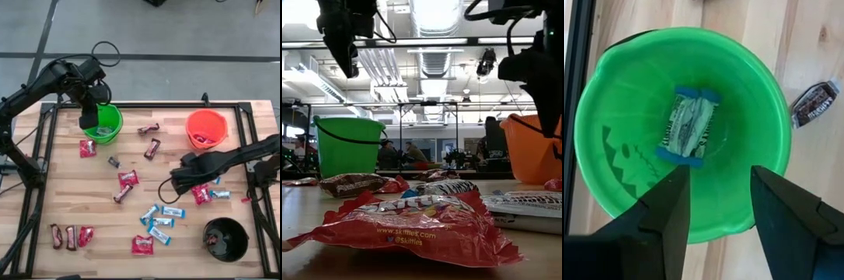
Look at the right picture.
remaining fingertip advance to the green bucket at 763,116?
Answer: Approx. 5.2 inches.
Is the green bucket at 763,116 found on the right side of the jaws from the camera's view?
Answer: Yes.
